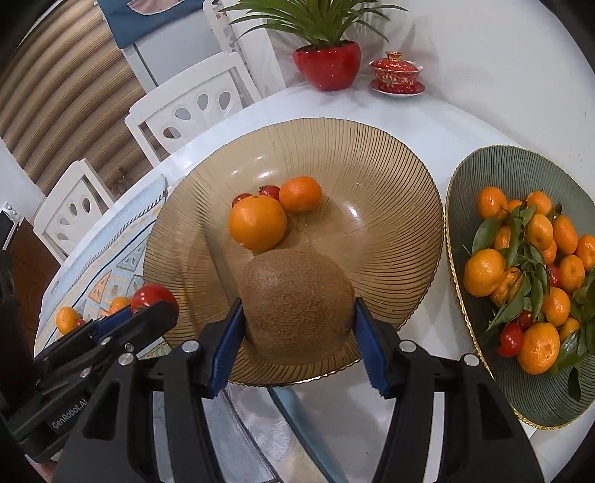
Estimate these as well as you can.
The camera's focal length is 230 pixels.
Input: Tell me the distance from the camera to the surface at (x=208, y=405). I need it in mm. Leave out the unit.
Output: 155
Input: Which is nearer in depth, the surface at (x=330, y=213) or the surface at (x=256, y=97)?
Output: surface at (x=330, y=213)
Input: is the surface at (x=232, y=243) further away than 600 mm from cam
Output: no
